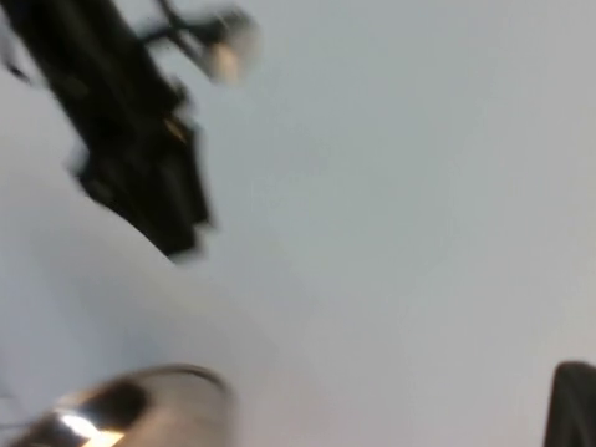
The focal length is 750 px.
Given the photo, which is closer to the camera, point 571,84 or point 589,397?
point 589,397

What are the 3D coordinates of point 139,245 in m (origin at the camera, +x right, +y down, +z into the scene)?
(-0.158, 0.022, 0.758)

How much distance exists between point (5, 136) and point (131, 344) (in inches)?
10.87

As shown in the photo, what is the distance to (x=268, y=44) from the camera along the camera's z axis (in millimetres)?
672

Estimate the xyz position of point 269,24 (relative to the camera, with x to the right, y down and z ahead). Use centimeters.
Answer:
(-2.5, -17.7, 67.0)

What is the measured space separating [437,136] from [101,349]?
1.332ft

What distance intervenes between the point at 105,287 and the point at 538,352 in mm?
441

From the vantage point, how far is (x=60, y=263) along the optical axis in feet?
2.654

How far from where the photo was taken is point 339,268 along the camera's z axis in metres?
0.627

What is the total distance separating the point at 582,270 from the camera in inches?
20.70

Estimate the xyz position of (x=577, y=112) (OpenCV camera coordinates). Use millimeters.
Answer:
(200, -79, 539)

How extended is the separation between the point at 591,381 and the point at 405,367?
0.491 m

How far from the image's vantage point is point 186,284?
0.717 m

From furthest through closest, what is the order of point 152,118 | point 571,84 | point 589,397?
point 571,84 → point 152,118 → point 589,397

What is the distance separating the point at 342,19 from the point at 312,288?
0.230 metres

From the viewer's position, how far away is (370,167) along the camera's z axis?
0.619 meters

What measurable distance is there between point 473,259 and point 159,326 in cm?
32.0

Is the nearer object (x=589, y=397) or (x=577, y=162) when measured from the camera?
(x=589, y=397)

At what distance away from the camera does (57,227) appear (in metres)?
0.811

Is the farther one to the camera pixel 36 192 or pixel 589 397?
pixel 36 192

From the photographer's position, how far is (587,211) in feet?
1.733

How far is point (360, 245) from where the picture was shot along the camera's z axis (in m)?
0.618

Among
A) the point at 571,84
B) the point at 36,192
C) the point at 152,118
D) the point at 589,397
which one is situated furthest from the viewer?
the point at 36,192
